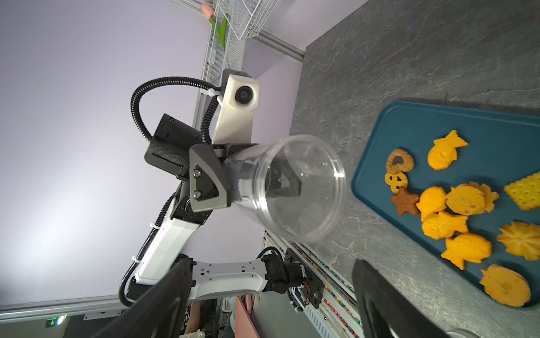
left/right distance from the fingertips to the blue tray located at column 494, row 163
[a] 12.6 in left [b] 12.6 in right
[b] 12.6 in right
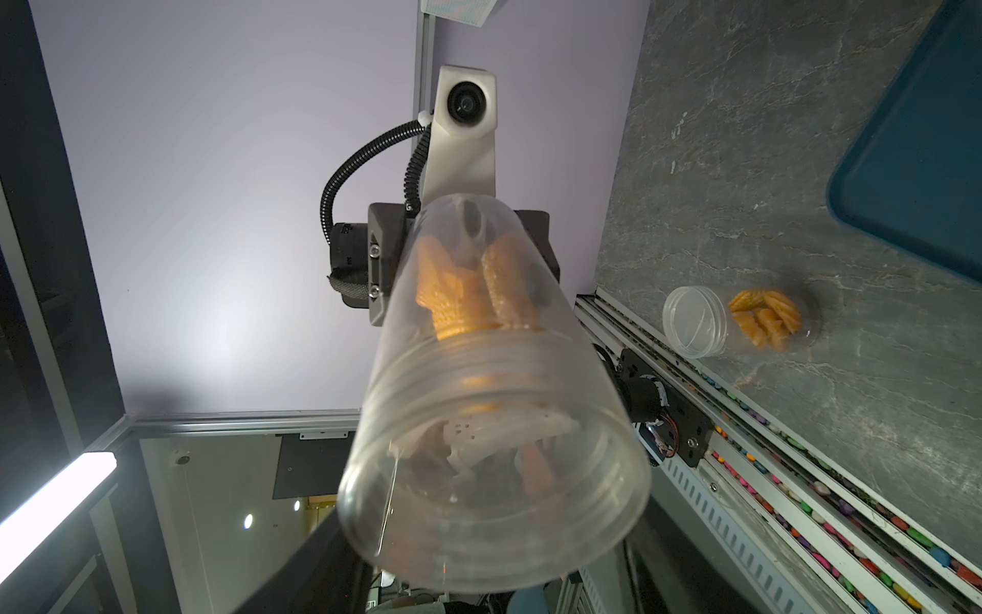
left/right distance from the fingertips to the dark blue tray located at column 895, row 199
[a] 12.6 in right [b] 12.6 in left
[a] 12.6 in right
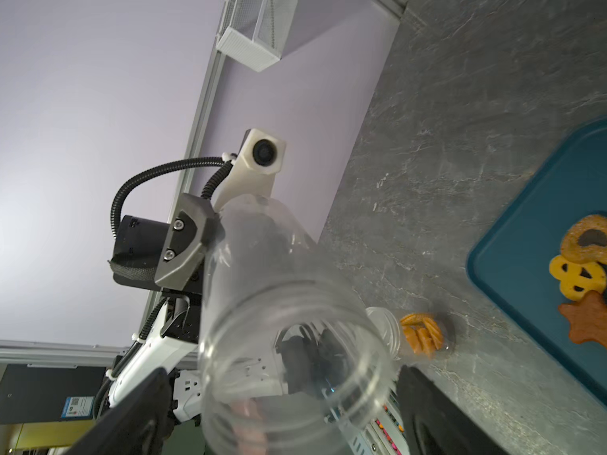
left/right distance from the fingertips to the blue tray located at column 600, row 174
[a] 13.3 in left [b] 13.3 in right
[b] 13.3 in right
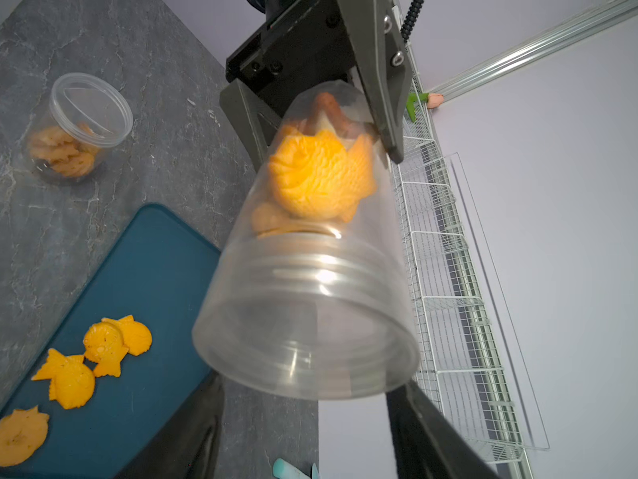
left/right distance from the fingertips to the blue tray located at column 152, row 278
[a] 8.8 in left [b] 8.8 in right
[a] 8.8 in left
